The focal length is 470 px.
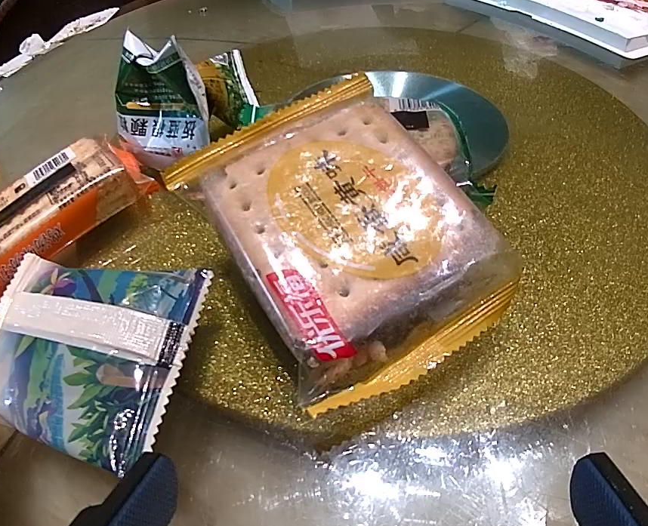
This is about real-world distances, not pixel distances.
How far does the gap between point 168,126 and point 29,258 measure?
0.081 m

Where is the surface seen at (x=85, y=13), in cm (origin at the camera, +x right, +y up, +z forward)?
(-79.6, 84.8, 122.8)

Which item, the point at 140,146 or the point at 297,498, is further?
the point at 140,146

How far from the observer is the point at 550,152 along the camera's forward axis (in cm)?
20.8

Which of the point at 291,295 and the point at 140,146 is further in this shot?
the point at 140,146

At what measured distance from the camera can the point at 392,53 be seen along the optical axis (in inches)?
11.60

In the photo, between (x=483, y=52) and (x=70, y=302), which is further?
(x=483, y=52)

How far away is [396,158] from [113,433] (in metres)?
0.114

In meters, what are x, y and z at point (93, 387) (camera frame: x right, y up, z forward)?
(-0.066, -0.033, 0.117)

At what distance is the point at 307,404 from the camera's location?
113 mm

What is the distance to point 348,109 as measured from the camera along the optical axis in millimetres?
151

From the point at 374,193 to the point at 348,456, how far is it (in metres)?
0.082

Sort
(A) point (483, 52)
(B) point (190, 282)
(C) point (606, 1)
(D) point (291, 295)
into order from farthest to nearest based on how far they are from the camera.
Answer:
(C) point (606, 1) > (A) point (483, 52) > (B) point (190, 282) > (D) point (291, 295)

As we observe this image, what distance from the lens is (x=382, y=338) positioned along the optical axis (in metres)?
0.116

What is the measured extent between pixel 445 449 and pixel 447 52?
0.266m

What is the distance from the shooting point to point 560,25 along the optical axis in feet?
1.151

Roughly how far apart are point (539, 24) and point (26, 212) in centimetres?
42.7

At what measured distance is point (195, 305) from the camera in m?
0.137

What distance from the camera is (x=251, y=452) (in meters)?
0.143

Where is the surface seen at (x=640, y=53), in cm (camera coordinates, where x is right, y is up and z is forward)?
(27.4, 20.4, 31.8)

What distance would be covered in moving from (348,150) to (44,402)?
11.9 centimetres

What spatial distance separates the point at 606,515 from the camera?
7.5 centimetres

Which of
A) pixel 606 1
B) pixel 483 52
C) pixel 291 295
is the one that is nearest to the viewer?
pixel 291 295
